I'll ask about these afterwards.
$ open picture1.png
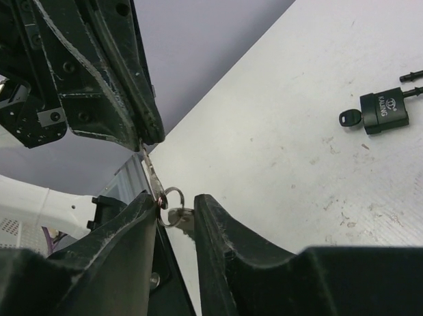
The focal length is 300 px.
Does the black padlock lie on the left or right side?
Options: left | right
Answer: right
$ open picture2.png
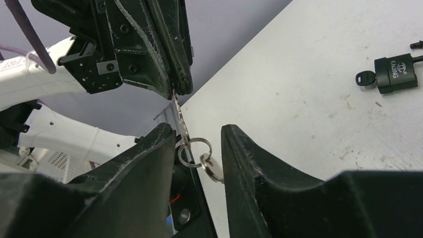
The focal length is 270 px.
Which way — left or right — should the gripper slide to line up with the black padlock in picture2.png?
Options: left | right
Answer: right
